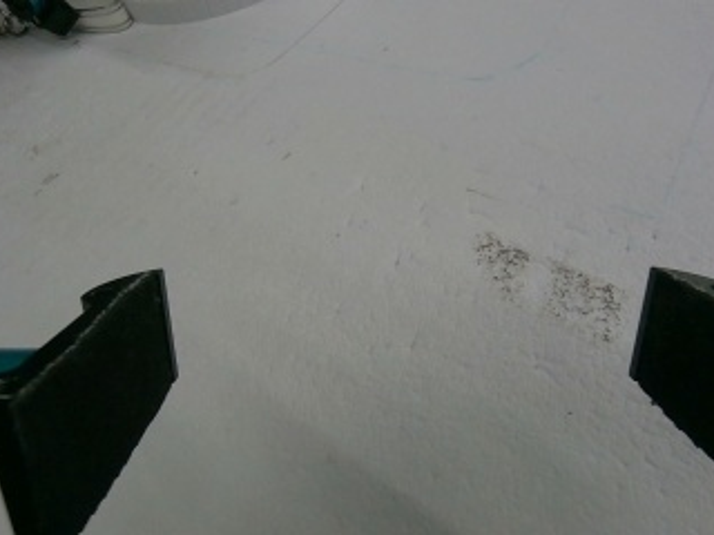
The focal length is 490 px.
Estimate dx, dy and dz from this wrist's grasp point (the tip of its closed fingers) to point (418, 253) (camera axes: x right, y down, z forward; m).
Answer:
(0.015, -0.012, 0.064)

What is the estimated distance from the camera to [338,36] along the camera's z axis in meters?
0.272

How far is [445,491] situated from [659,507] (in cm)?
5.2

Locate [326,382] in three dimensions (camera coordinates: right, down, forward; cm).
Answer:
(-1.0, 3.6, 15.4)

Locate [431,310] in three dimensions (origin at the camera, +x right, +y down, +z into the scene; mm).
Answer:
(25, 14, 162)

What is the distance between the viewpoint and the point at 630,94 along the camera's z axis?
0.204 meters

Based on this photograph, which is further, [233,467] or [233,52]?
[233,52]

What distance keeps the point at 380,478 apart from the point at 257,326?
0.218ft

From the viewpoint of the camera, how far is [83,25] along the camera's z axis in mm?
331

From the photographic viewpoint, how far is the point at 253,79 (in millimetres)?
261

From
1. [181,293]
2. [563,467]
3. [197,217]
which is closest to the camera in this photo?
[563,467]

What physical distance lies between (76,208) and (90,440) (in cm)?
19.1

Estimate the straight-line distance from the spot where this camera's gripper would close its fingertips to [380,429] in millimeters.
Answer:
51

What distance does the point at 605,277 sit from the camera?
0.518ft

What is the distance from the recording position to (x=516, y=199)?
0.182 meters

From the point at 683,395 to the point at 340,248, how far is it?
0.123 m

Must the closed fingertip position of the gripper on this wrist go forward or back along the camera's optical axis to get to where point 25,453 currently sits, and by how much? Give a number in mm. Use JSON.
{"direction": "back", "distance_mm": 57}

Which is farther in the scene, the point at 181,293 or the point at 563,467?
the point at 181,293

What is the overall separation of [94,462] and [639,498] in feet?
0.407

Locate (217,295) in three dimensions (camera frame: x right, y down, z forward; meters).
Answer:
(-0.052, 0.010, 0.181)

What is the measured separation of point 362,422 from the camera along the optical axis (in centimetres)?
14.5

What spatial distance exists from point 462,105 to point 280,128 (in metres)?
0.086

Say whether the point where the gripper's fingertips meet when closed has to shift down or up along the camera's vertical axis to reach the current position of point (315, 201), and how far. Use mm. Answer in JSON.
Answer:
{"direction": "up", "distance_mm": 34}

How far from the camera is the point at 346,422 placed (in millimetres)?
145

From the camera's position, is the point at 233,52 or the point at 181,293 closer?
the point at 181,293

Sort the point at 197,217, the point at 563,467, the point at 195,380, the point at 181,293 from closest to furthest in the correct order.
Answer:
1. the point at 563,467
2. the point at 195,380
3. the point at 181,293
4. the point at 197,217

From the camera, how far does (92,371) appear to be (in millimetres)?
69
